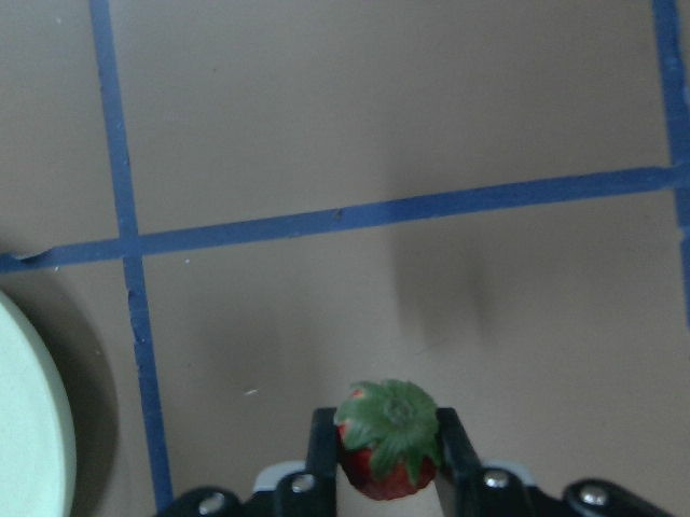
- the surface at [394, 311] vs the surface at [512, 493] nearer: The surface at [512, 493]
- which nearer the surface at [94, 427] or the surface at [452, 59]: The surface at [452, 59]
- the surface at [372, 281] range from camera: 216 millimetres
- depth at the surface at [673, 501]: 200 millimetres
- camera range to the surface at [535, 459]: 208 millimetres
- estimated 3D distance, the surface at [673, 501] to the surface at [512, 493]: 141 millimetres
